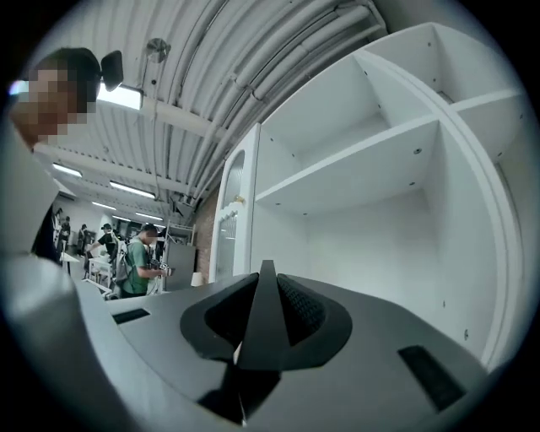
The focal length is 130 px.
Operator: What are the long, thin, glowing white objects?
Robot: They are ceiling light fixtures.
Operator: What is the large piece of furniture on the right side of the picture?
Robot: A white shelving unit
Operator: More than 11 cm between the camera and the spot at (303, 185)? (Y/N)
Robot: Y
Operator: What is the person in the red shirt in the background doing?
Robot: The person in the background is wearing a green shirt rather than a red one, and appears to be standing with the arms held forward.
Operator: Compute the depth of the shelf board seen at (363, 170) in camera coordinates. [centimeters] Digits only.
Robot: 19.0
